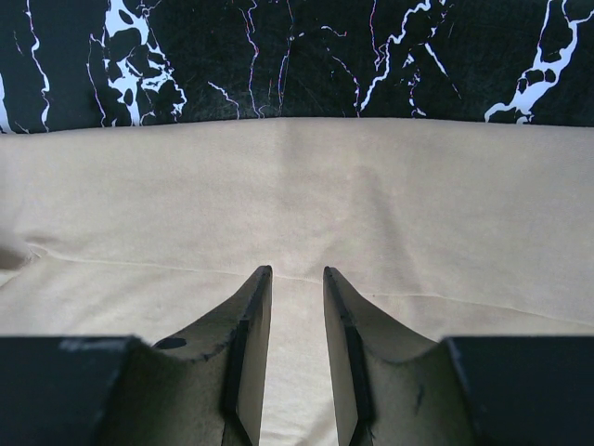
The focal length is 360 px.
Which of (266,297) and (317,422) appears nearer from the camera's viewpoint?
(266,297)

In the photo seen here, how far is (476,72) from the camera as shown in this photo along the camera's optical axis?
175 millimetres

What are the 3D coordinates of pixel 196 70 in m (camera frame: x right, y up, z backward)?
(-0.059, 0.089, -0.204)

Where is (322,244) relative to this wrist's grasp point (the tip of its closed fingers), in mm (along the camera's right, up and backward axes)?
(15, 9, -73)

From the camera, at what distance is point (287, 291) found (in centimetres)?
23.9

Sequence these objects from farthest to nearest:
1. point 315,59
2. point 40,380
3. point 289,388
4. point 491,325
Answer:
point 289,388
point 491,325
point 315,59
point 40,380

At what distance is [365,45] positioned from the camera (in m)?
0.182

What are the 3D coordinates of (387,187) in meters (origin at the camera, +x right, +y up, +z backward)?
(0.048, 0.022, -0.203)

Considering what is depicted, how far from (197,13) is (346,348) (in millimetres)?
195

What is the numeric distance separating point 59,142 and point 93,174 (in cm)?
3.0

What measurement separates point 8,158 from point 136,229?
0.342ft

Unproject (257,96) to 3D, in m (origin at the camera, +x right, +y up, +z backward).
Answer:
(-0.024, 0.073, -0.202)

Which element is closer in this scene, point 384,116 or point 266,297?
point 266,297

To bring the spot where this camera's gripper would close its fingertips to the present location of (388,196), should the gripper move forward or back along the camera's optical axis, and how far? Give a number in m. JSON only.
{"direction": "forward", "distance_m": 0.055}

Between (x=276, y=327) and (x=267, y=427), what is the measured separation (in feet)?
0.315

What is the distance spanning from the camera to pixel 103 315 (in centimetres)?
28.1

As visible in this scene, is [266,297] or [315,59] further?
[315,59]

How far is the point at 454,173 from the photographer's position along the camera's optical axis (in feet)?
0.631

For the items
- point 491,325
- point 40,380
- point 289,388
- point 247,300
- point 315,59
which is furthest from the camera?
point 289,388

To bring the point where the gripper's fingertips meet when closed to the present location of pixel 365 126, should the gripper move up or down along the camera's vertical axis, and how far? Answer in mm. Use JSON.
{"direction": "up", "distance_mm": 73}

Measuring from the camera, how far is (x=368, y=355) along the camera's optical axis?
0.060 metres

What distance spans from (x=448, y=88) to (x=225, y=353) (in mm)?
172

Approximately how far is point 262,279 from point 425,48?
0.138 meters

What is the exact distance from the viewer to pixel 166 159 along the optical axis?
0.224 metres

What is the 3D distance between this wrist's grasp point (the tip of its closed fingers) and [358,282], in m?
0.086

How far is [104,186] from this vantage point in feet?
0.785

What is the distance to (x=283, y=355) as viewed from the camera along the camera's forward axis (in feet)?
0.844
